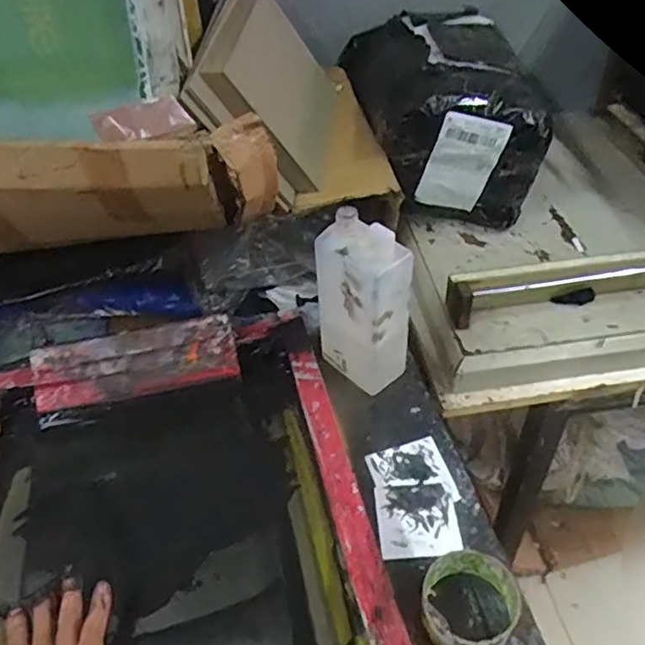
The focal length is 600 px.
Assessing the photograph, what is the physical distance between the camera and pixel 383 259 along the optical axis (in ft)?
1.991

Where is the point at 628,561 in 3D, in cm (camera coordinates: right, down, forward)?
(66.1, 51.7, 130.9)

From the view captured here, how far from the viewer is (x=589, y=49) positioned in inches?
47.60

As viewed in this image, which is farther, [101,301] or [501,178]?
[101,301]

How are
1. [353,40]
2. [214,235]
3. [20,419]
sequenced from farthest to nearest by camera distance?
1. [353,40]
2. [214,235]
3. [20,419]

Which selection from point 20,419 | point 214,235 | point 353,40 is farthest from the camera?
point 353,40

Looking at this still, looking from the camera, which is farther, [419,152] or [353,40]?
[353,40]

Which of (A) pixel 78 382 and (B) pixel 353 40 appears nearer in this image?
(A) pixel 78 382

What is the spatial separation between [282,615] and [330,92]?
0.853 meters

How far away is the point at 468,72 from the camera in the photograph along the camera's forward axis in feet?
2.936

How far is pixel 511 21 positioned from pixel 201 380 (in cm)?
99.9

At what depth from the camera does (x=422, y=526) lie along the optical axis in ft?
1.992

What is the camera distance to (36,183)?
2.144 ft

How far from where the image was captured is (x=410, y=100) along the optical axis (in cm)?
84.8

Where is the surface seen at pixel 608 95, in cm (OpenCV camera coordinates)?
(52.6, -41.7, 113.1)

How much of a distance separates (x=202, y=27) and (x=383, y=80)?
28.8cm

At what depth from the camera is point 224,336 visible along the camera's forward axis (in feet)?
2.410

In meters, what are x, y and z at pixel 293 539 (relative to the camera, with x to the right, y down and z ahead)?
(-0.028, 0.207, 0.570)

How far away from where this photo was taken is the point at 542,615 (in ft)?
4.219

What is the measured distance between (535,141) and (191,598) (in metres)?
0.735

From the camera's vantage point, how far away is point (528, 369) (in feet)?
2.602

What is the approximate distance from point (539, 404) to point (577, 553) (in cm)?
72.6

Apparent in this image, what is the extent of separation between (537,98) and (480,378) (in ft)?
1.366
